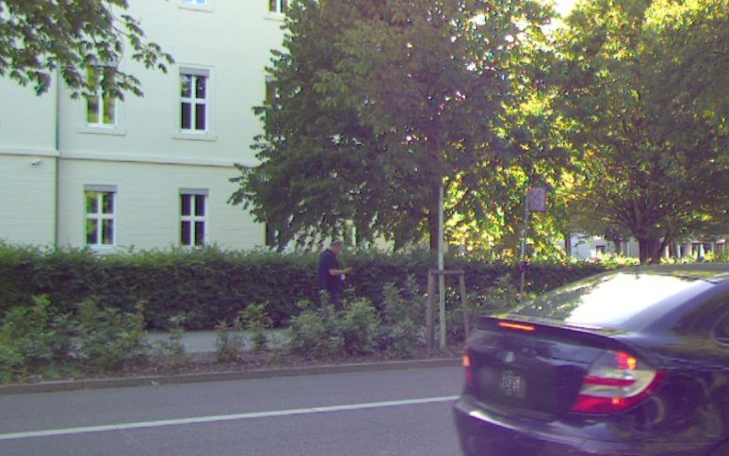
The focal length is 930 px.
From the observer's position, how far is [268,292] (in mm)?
19186

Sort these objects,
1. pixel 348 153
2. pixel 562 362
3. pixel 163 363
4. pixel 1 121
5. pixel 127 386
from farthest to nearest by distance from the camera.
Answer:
1. pixel 1 121
2. pixel 348 153
3. pixel 163 363
4. pixel 127 386
5. pixel 562 362

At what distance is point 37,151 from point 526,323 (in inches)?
1171

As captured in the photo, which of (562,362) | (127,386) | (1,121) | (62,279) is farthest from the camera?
(1,121)

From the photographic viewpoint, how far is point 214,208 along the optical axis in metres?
34.1

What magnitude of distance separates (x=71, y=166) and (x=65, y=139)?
85 cm

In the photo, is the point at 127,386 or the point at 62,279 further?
the point at 62,279

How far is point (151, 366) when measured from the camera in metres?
12.3

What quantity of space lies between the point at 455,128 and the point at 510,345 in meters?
11.2

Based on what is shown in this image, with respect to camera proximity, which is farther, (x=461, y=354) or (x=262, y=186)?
(x=262, y=186)

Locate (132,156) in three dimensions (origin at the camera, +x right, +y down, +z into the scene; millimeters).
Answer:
(-7736, -2304, 33092)

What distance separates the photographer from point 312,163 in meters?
23.2

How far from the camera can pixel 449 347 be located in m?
4.54

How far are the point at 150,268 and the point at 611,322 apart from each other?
598 inches

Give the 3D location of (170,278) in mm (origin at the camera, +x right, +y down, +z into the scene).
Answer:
(-3640, 939, 18515)

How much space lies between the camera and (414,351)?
4.51 metres

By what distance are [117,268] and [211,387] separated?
7.79 metres

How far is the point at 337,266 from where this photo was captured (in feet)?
57.4

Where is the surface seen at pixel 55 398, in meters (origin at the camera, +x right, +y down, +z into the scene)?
(-3.18, 1.71, 10.23)

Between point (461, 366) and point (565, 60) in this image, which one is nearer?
point (461, 366)

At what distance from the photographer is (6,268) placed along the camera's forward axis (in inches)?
683

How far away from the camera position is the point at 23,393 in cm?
1065

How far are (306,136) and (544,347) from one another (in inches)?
759
